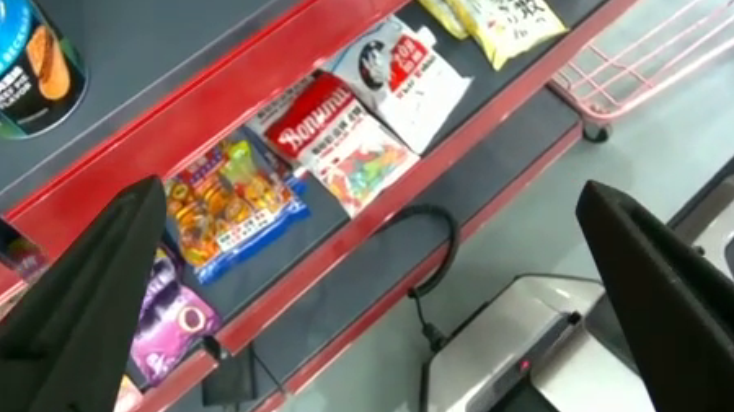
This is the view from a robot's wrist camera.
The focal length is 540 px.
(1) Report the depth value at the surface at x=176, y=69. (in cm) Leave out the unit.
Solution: 28.8
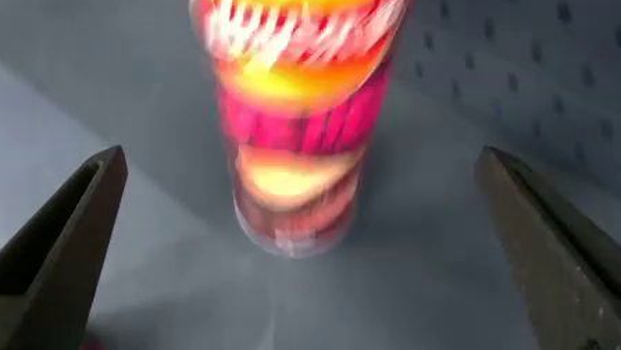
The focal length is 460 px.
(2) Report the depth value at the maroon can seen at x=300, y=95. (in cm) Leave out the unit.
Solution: 13.0
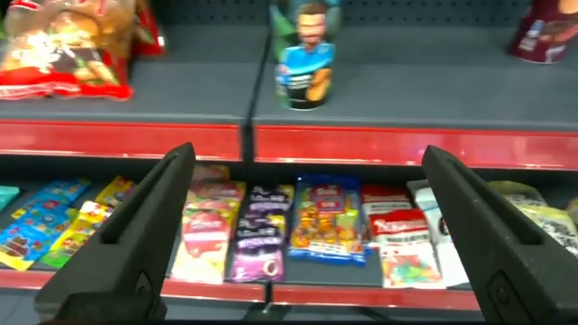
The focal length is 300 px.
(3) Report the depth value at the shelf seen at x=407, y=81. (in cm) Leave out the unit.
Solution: 37.6
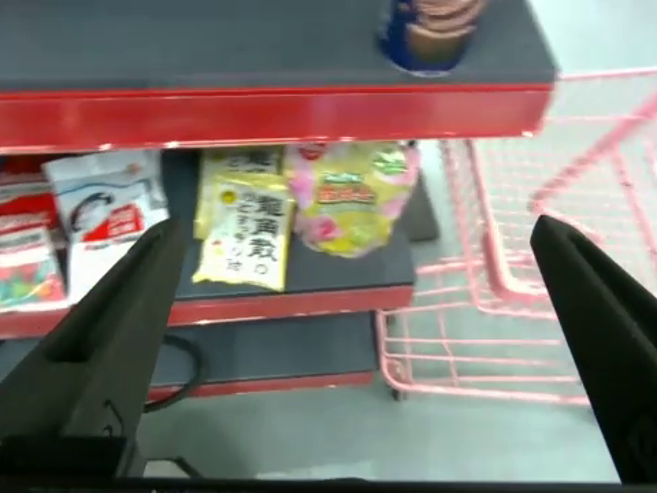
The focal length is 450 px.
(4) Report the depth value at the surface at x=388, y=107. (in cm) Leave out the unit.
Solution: 31.4
